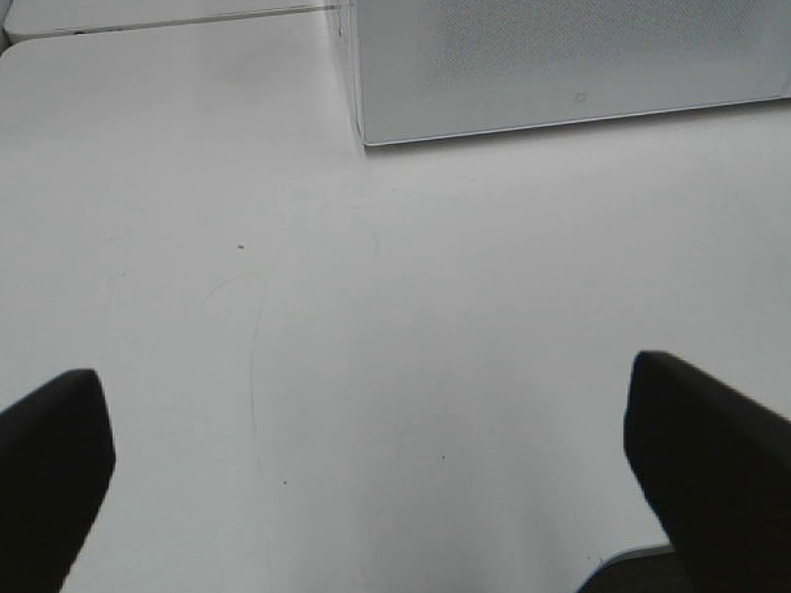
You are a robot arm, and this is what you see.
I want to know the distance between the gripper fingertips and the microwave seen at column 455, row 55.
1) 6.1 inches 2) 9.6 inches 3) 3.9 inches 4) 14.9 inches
4
